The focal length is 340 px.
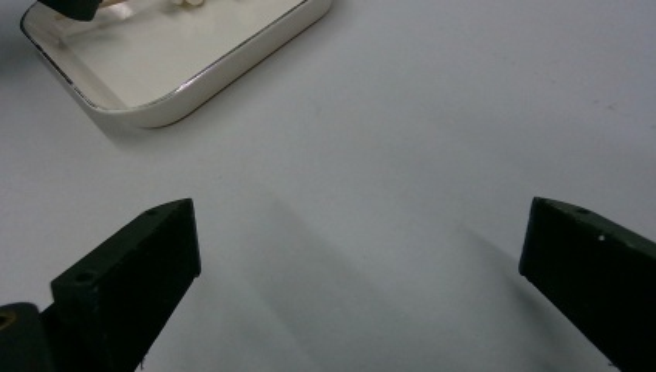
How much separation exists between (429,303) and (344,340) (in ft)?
0.09

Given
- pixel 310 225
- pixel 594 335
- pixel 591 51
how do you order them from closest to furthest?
pixel 594 335 → pixel 310 225 → pixel 591 51

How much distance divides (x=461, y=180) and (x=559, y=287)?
0.174 feet

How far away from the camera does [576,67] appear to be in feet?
0.47

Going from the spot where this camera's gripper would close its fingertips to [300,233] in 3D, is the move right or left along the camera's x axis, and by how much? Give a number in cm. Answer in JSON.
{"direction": "left", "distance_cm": 1.8}

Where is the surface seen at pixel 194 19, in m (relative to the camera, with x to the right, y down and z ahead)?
(-0.079, -0.099, 0.199)

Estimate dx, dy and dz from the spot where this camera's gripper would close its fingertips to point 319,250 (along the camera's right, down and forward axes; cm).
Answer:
(-1.1, 1.6, 0.3)

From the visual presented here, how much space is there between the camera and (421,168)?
5.01 inches

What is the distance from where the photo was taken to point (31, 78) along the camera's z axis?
0.19 metres

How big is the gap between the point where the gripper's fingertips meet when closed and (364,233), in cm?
1.1

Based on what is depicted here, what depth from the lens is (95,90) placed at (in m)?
0.17

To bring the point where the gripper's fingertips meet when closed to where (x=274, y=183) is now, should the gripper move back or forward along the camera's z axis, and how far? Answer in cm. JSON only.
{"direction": "forward", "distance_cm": 2.0}

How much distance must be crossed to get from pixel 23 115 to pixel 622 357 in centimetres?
25.3

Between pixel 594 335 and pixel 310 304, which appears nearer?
pixel 594 335

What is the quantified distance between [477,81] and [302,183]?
0.09m

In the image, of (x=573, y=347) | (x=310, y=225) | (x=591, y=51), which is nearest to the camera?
(x=573, y=347)

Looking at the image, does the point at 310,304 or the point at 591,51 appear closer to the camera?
the point at 310,304

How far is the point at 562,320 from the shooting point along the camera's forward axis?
95 millimetres

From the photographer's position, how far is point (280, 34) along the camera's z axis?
6.63 inches

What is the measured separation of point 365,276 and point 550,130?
92 millimetres

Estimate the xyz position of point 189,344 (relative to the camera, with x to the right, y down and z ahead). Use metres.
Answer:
(-0.043, 0.049, 0.104)

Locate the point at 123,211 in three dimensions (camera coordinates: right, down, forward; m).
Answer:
(-0.082, 0.010, 0.134)

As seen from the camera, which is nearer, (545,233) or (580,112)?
(545,233)

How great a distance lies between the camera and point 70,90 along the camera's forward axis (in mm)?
183

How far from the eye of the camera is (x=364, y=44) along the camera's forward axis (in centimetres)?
17.1

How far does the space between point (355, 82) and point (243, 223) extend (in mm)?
82

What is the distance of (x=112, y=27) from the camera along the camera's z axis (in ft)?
0.68
